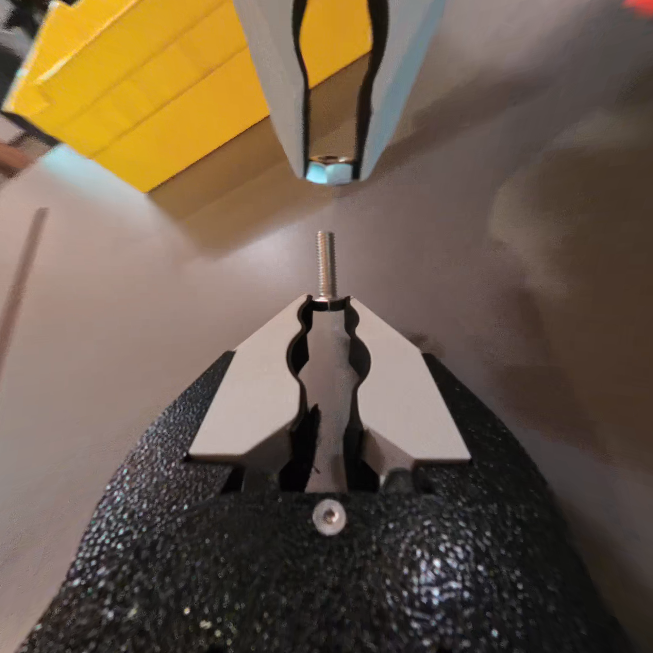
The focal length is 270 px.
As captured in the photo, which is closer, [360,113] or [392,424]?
[392,424]

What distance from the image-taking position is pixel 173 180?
11.38 inches

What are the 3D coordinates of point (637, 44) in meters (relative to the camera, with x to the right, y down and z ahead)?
(0.174, -0.157, 0.153)

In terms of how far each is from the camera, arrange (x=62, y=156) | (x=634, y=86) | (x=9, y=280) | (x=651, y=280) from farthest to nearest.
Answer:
1. (x=62, y=156)
2. (x=9, y=280)
3. (x=634, y=86)
4. (x=651, y=280)

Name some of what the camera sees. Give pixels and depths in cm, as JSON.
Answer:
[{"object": "grey table", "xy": [105, 317], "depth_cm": 25.1}, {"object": "yellow bin", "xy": [141, 88], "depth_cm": 21.4}, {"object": "bolt", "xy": [327, 265], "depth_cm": 13.1}]

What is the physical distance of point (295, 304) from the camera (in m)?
0.120

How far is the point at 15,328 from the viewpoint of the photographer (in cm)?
30.3

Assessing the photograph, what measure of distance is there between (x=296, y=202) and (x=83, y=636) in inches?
8.81

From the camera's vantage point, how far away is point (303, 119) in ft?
0.293

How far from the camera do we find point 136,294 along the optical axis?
0.246 meters

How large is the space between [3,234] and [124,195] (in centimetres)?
27.0

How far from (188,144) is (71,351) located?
0.733 feet

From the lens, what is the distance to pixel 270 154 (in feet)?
0.799

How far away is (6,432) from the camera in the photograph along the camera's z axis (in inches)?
9.63

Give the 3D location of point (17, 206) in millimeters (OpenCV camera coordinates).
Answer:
(-485, -188, 430)

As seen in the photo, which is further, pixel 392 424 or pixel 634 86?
pixel 634 86

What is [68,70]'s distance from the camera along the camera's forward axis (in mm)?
194

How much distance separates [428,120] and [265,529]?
0.798 ft
